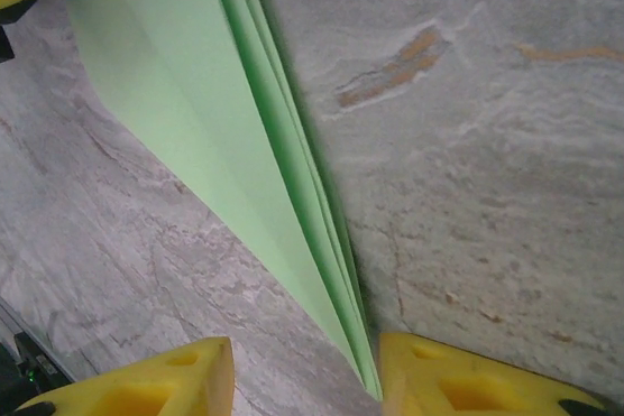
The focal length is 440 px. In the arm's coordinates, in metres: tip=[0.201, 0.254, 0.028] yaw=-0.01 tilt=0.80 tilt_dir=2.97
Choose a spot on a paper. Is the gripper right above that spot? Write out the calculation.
Paper: at (176, 44)
Going straight down, the gripper lands at: (341, 331)
Gap right in the picture ≈ -0.055 m
Gap up in the picture ≈ 0.064 m
Picture right, in the arm's axes = (cos(yaw), sin(yaw)) = (cos(-0.01), sin(-0.01)) = (1.000, -0.010)
Picture up, in the arm's axes = (-sin(yaw), cos(yaw)) = (0.010, 1.000)
Move = gap right × picture right + gap up × picture up = -0.055 × (1.000, -0.010) + 0.064 × (0.010, 1.000) = (-0.054, 0.065) m
New position = tip + move = (0.201, 0.254) + (-0.054, 0.065) = (0.147, 0.319) m
Distance to move = √((-0.054)² + 0.065²) = 0.085 m
Lined up (within 0.02 m)? 0.085 ≥ 0.02, so no
